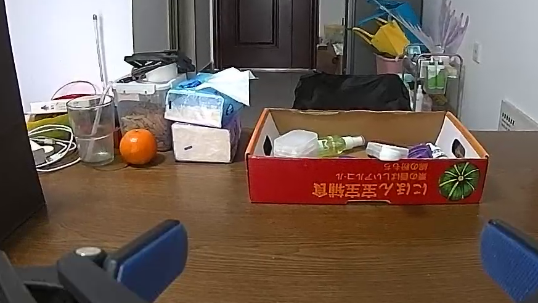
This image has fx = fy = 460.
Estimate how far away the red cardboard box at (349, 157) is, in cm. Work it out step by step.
Real size ≈ 32.8 cm
Endpoints: (246, 155), (488, 160)
Apparent size = √((488 - 246)² + (160 - 155)²) = 242 px
Distance from the camera = focal length · real size / apparent size = 460 · 32.8 / 242 = 62.3 cm
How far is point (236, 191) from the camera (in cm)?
65.0
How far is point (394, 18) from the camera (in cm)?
290.6
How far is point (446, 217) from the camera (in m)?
0.593
